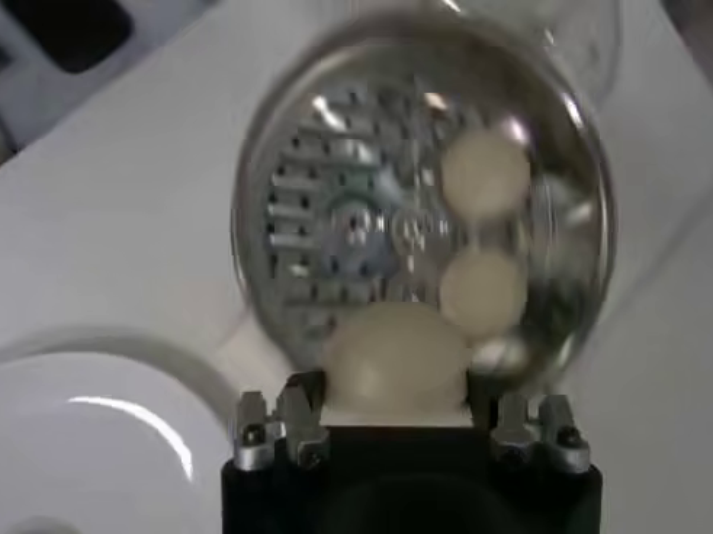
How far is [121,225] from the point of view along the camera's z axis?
479 millimetres

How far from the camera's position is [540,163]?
15.33 inches

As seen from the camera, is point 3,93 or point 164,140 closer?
point 164,140

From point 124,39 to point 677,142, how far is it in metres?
1.090

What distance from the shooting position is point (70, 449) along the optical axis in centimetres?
46.4

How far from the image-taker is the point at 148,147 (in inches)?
19.09

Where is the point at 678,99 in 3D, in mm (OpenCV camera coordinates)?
(456, -237, 652)

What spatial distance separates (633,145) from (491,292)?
1.375ft

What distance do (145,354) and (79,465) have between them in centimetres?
12.0

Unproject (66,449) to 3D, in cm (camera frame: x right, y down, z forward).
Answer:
(-27.9, 17.5, 46.3)

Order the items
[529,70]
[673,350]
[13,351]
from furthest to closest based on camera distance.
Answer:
[673,350]
[13,351]
[529,70]

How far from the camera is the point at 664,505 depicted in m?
0.545

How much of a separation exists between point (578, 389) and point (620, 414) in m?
0.053

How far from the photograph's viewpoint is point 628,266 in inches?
24.98

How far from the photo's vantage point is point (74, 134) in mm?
469

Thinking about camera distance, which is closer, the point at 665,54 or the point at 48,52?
the point at 665,54

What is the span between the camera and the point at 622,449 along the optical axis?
55.0 cm

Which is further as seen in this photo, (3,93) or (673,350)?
(3,93)

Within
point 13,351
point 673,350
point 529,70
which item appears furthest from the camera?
point 673,350

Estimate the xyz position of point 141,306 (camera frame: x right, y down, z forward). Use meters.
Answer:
(-0.216, 0.040, 0.483)

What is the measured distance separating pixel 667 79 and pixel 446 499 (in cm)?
73.8

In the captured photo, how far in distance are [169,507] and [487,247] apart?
40.5cm

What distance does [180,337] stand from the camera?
1.616ft
